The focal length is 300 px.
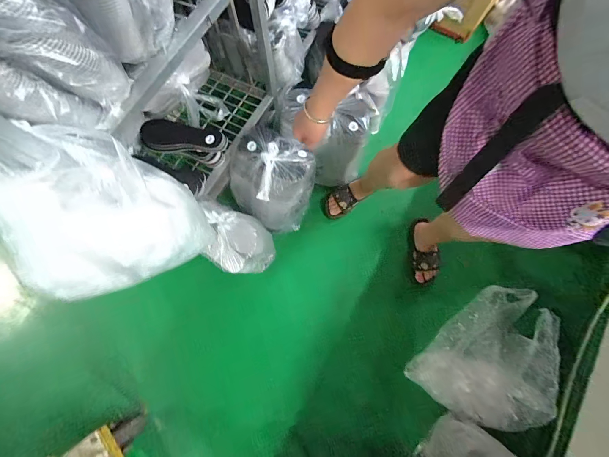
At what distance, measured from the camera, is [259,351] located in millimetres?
1328

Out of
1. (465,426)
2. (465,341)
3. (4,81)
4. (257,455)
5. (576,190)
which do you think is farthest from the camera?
(257,455)

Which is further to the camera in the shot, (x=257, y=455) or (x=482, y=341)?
(x=257, y=455)

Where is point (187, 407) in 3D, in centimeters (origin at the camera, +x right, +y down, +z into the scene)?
(-41.8, 64.3, 108.2)

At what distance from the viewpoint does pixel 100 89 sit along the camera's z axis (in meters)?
0.453

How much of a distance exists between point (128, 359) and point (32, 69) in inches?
40.94

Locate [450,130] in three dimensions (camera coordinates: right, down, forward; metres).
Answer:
(0.233, -0.157, 0.480)

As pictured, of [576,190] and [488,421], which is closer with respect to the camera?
[576,190]

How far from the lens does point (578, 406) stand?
81.5cm

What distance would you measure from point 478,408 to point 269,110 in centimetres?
110.6

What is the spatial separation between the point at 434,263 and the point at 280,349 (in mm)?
777

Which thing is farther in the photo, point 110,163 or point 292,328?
point 292,328

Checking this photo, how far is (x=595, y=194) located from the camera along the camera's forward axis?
42.1 cm

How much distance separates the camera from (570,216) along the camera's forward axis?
1.505 feet

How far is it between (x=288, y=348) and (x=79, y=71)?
1.228 metres

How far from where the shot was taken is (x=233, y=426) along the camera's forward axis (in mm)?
1089

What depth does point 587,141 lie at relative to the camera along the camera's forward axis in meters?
0.328

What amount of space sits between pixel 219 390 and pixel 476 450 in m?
0.873

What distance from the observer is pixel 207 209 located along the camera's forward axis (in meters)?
0.811

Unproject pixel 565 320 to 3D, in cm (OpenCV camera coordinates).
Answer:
(79.8, 28.0, 92.0)

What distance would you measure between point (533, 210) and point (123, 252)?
0.656m

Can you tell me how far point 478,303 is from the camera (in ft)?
3.066

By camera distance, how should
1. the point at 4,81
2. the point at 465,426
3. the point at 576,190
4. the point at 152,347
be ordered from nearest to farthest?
the point at 4,81 < the point at 576,190 < the point at 465,426 < the point at 152,347
